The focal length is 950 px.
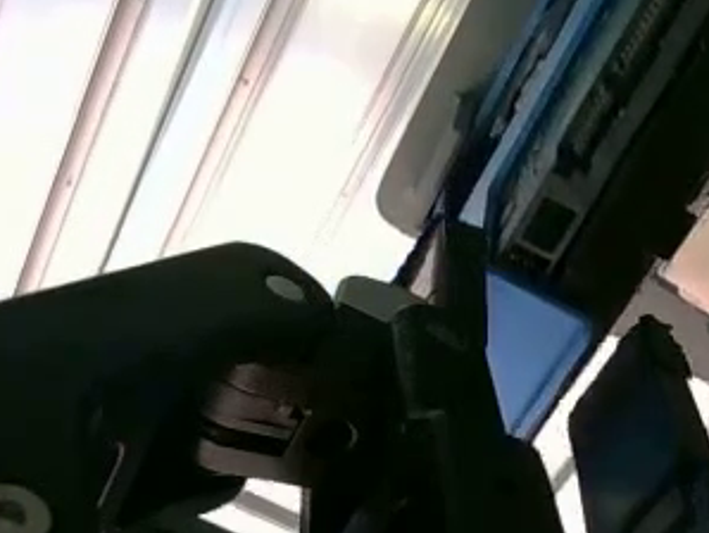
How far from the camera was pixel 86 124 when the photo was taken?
12.60 inches

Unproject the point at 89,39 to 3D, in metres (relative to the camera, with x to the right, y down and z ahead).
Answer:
(-0.079, -0.068, 0.308)

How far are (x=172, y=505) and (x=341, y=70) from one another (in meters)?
0.21

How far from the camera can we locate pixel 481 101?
0.917 ft

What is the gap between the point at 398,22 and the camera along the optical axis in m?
0.29

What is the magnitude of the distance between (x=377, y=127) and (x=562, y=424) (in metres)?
0.13

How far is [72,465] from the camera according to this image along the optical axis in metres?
0.08

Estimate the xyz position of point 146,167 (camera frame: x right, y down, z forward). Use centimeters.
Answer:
(-6.6, -3.1, 32.3)

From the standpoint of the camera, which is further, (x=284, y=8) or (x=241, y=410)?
(x=284, y=8)

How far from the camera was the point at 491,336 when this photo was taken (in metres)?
0.15

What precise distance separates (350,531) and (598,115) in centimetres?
7.3

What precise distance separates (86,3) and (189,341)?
230 millimetres

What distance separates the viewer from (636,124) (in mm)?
138

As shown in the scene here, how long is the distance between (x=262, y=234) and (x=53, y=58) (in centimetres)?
8.2

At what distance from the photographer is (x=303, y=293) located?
115mm

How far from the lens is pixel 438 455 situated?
0.09 metres

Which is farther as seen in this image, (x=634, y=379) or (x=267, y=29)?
(x=267, y=29)

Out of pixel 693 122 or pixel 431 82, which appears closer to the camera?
pixel 693 122

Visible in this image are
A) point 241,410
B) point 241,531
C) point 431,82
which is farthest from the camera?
point 241,531

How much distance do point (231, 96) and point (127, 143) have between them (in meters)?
0.04

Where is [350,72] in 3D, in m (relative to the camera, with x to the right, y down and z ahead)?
(0.000, -0.059, 0.299)

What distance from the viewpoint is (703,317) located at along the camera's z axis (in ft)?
0.98

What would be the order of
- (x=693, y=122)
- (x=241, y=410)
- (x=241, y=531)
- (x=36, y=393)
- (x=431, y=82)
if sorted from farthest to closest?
(x=241, y=531) → (x=431, y=82) → (x=693, y=122) → (x=241, y=410) → (x=36, y=393)
